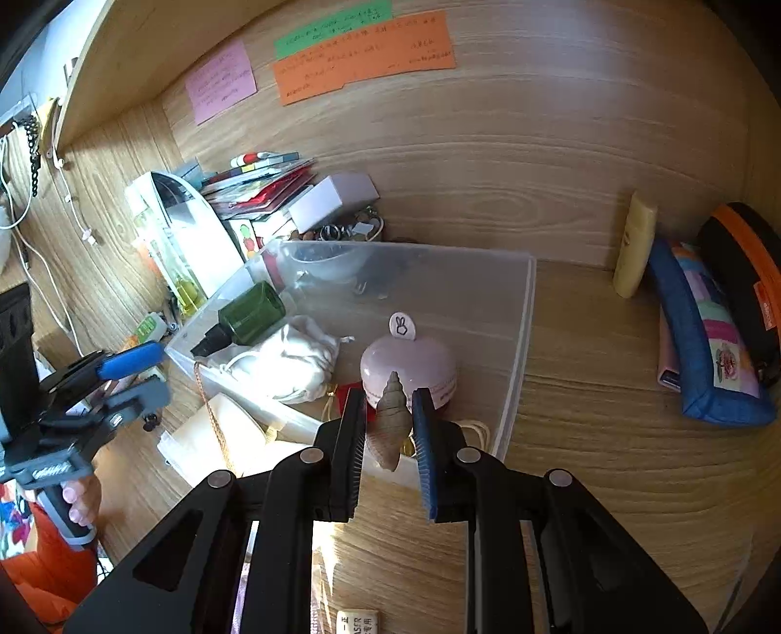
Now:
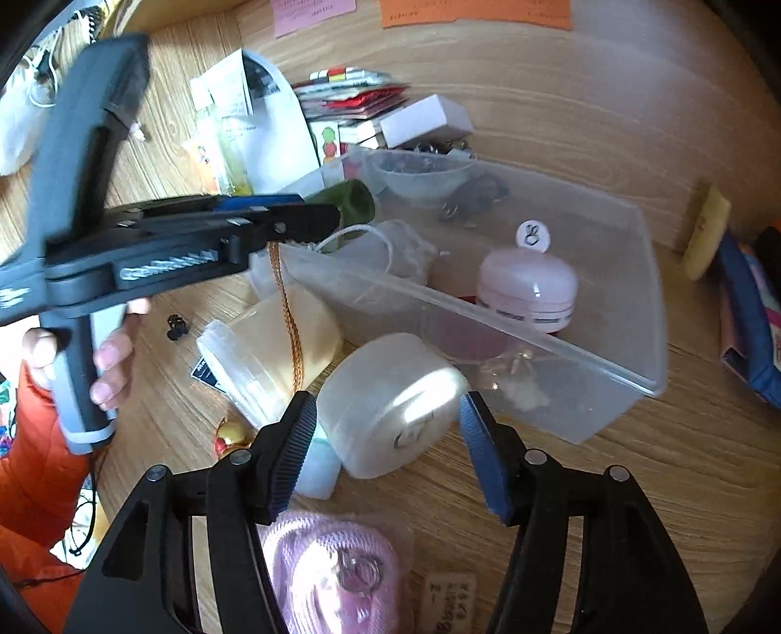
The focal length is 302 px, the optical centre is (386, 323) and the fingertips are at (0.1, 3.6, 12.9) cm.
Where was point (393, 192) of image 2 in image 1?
[311, 275]
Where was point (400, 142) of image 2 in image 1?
[308, 226]
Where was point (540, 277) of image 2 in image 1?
[409, 367]
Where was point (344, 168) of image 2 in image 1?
[265, 260]
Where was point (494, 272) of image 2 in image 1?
[372, 367]
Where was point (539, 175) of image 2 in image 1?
[430, 246]
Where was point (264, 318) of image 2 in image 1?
[200, 427]
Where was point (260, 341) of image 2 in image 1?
[199, 445]
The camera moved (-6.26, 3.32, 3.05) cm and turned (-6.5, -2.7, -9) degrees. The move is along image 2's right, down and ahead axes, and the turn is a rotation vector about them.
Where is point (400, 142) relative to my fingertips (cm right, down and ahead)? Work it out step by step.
Same point in image 1: (308, 226)
Lens distortion: too large to triangulate
Depth by eye: about 26.3 cm
Right of the camera: about 1.4 cm
Down from the camera: about -18.2 cm
Offset = (right, down, depth) - fingertips = (1.4, -18.2, 26.3) - (0.1, 3.6, 12.9) = (1.3, -21.8, 13.4) cm
Is that point where the fingertips would close? no
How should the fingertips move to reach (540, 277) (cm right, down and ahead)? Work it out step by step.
Same point in image 1: (409, 367)
Lens distortion: too large to triangulate
Depth by eye: about 14.3 cm
Right of the camera: about 8.1 cm
Down from the camera: about -2.4 cm
Offset = (right, down, depth) - fingertips = (8.1, -2.4, 14.3) - (0.1, 3.6, 12.9) = (8.0, -6.0, 1.4) cm
Is that point where the fingertips would close? no
